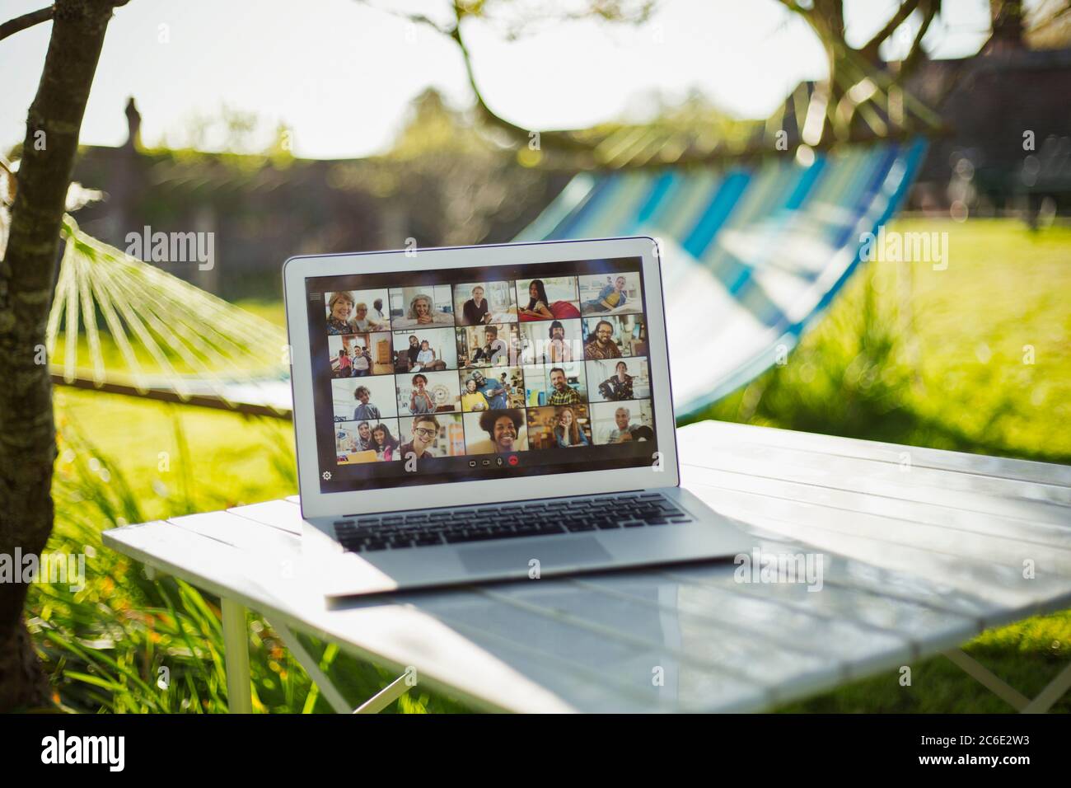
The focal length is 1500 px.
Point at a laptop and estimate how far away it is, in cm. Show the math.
Position in the image: (488, 414)
Edges: (292, 375), (749, 539)
Apparent span = √((749 − 292)² + (539 − 375)²) = 486 px
True span ≈ 39.8 cm
Distance = focal length × true span / apparent span = 1500 × 39.8 / 486 = 122.8 cm
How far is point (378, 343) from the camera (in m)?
1.226
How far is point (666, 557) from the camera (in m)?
1.096
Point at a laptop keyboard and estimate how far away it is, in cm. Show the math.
Position in the image: (507, 521)
Edges: (338, 534), (688, 514)
Apparent span = √((688 − 338)² + (534 − 514)²) = 351 px
True span ≈ 27.4 cm
Distance = focal length × true span / apparent span = 1500 × 27.4 / 351 = 117.1 cm
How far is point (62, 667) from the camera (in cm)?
163.7
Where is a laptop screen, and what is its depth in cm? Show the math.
Position in the image: (479, 373)
Edges: (315, 386), (649, 363)
Apparent span = √((649 − 315)² + (386 − 363)²) = 335 px
True span ≈ 27.7 cm
Distance = focal length × true span / apparent span = 1500 × 27.7 / 335 = 124.0 cm
